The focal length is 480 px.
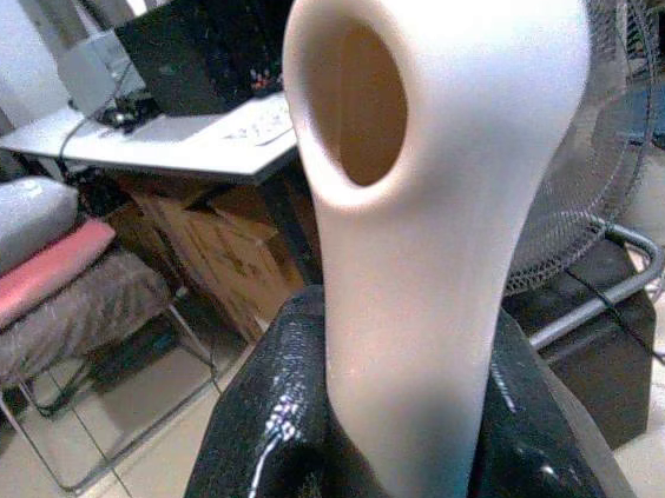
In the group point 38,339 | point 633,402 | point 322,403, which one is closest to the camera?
point 322,403

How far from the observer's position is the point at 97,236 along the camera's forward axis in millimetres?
1182

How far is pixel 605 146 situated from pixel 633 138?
4.0 centimetres

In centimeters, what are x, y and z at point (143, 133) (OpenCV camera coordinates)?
(-37.2, -22.7, 95.2)

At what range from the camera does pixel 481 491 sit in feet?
0.203

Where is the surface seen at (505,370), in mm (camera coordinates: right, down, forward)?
(25, 17, 67)

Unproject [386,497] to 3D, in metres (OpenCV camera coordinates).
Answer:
(0.007, 0.032, 0.061)

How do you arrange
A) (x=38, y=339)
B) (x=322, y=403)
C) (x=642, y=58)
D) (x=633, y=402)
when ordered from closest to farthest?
(x=322, y=403) → (x=642, y=58) → (x=633, y=402) → (x=38, y=339)

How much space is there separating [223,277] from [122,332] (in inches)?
10.68

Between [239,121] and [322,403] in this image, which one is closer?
[322,403]

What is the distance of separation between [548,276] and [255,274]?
0.537m

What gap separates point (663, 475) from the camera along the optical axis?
2.631 feet

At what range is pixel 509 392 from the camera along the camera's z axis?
0.064 metres

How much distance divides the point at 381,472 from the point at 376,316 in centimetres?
2.1

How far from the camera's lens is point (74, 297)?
1118 millimetres

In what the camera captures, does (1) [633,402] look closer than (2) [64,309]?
Yes

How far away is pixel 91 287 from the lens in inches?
44.45

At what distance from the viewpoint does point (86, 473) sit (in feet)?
3.991

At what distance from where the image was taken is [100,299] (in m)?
1.101

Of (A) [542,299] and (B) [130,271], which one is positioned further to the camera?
(B) [130,271]

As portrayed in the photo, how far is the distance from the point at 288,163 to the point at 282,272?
290mm

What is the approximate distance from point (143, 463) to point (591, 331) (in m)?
1.066

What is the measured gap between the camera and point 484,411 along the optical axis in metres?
0.063
